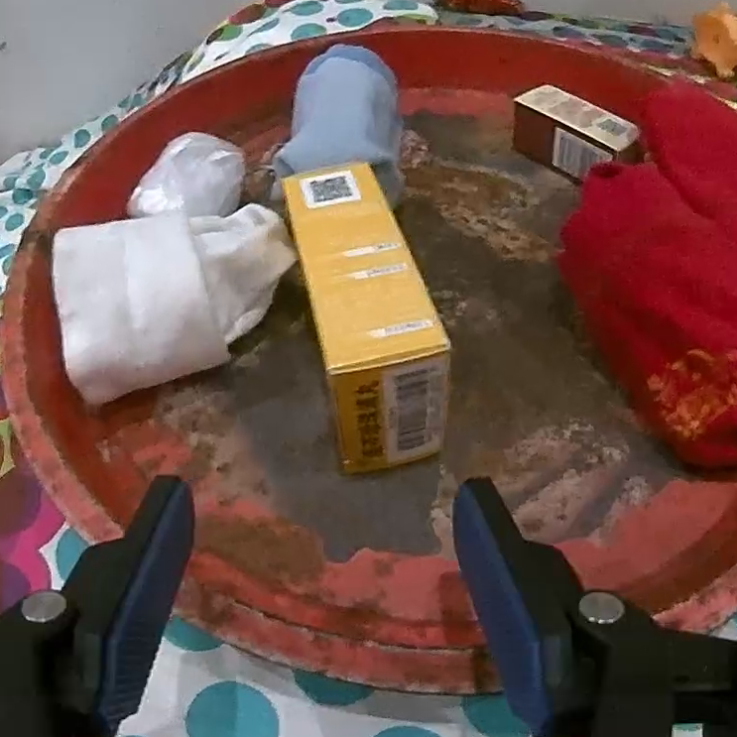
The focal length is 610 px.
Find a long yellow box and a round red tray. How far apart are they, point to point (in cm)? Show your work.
Long yellow box: at (383, 340), depth ≈ 14.8 cm
Round red tray: at (317, 568), depth ≈ 16.1 cm
Offset in the image plane ≈ 6.6 cm
Depth offset = 16.1 - 14.8 = 1.3 cm
Distance = √(offset in the image plane² + depth offset²) = √(6.6² + 1.3²) = 6.7 cm
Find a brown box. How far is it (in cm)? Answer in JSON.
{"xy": [559, 130], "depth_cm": 25.6}
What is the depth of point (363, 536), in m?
0.17
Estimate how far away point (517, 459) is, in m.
0.18
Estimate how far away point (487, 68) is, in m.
0.32
